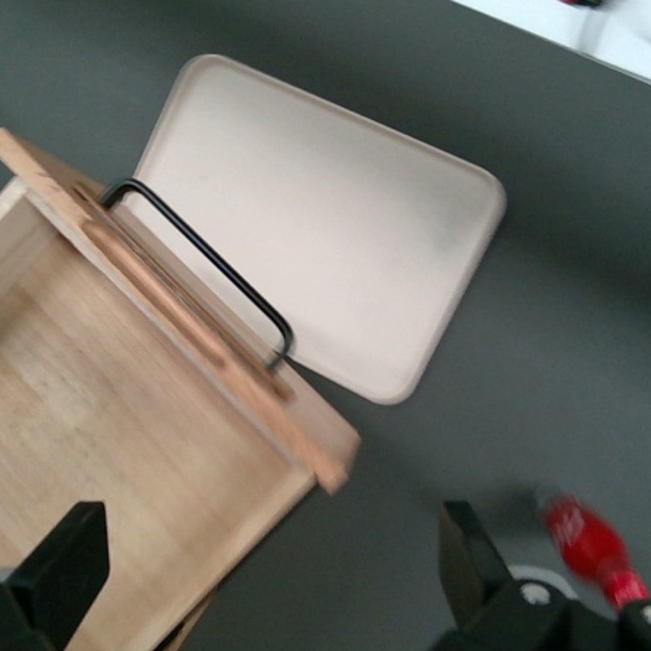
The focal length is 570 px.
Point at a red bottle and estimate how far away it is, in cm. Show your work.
Position in the image: (594, 552)
Edge pixels: (569, 568), (610, 528)
Span in pixels = sqrt((610 - 569)^2 + (568 - 528)^2) = 57 px
Physical span ≈ 4.9 cm
Distance from the camera = focal length * physical span / span in pixels = 570 * 4.9 / 57 = 49.0 cm
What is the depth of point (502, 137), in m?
0.60
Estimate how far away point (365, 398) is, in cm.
61.2
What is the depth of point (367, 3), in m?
0.62
